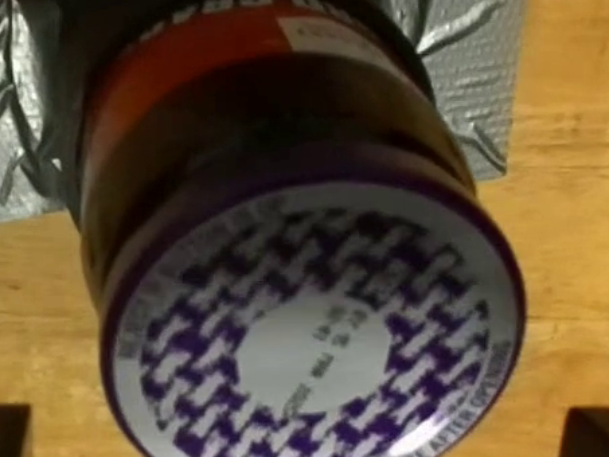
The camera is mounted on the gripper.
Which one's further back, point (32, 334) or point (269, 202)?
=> Point (32, 334).
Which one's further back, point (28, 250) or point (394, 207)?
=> Point (28, 250).
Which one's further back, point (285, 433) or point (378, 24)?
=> Point (378, 24).
